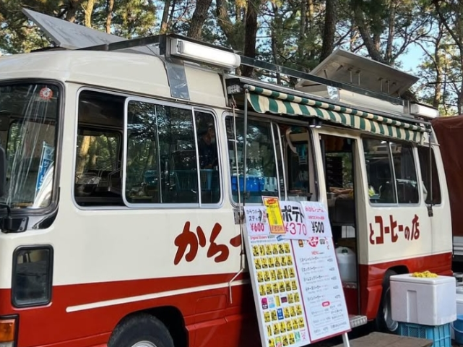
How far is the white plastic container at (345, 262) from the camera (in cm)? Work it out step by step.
Edges: (343, 246), (350, 283)
True span ~ 38.7 cm
Apparent span = sqrt((350 - 343)**2 + (283 - 246)**2) = 38 px
Focal length ~ 640 px
Distance = focal length * true span / apparent span = 640 * 38.7 / 38 = 651.8 cm
